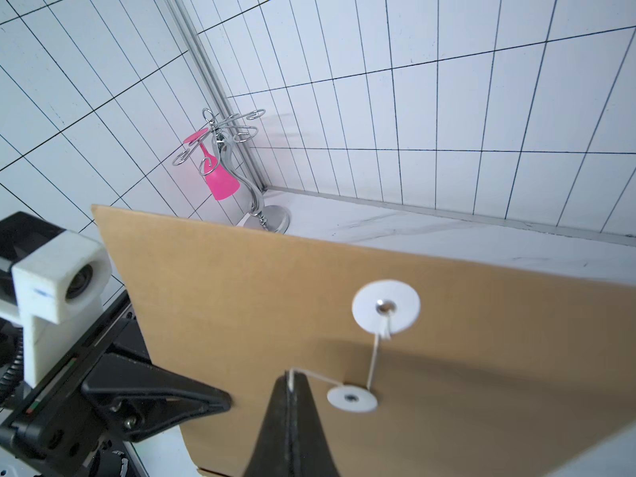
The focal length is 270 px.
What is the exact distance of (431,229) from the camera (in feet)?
2.121

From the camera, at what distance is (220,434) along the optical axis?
19.3 centimetres

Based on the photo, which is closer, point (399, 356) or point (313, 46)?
point (399, 356)

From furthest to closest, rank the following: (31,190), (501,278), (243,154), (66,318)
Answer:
1. (243,154)
2. (31,190)
3. (66,318)
4. (501,278)

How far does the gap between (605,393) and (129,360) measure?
231mm

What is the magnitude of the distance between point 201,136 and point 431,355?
2.293 feet

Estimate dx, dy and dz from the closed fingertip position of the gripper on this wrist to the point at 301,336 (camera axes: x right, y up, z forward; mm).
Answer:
(2, 9, 27)

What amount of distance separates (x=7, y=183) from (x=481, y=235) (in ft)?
3.197

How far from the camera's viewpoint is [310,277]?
103mm

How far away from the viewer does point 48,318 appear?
0.372 feet

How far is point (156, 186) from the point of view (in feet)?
2.313

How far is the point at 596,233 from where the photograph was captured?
51.8 centimetres

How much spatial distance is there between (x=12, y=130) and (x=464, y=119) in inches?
33.77

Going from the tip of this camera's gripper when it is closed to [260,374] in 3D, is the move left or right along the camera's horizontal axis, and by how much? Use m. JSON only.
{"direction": "left", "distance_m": 0.023}

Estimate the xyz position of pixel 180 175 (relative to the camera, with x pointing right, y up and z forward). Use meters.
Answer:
(-0.411, 0.175, 0.753)

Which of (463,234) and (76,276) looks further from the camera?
(463,234)

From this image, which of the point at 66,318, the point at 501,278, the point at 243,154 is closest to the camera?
the point at 501,278

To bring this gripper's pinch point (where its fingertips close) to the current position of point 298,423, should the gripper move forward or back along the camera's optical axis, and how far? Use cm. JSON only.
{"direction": "back", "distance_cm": 2.5}

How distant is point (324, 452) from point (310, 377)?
0.260 ft

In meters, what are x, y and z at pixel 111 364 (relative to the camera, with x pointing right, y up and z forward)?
(-0.124, -0.071, 0.148)

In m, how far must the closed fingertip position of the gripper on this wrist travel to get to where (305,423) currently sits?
0.025

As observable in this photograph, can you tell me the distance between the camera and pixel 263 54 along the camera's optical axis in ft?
2.073

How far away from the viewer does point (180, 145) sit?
73.5 cm

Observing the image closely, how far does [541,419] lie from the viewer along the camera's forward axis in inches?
5.15

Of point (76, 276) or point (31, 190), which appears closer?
point (76, 276)

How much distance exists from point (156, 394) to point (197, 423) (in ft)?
0.192

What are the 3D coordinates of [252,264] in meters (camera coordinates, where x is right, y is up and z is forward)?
(-0.026, -0.009, 0.102)
